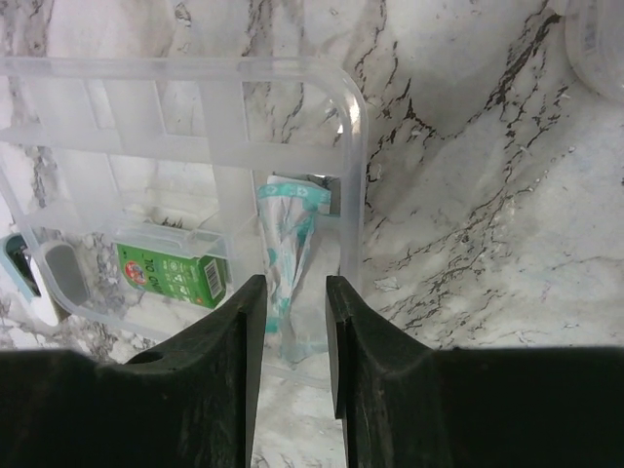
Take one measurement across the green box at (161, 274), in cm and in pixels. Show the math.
Physical size ≈ 5.9 cm
Opposite edges: (121, 269), (226, 284)
Size in pixels = √((226 - 121)² + (284 - 269)²) = 106 px
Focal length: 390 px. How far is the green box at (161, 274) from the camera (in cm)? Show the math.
Depth = focal length · physical size / size in pixels = 390 · 5.9 / 106 = 21.7 cm
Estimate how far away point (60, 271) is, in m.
0.256
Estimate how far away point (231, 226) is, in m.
0.199
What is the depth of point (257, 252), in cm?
20.1
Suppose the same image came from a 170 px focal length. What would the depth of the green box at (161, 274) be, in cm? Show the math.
Depth = focal length · physical size / size in pixels = 170 · 5.9 / 106 = 9.5 cm
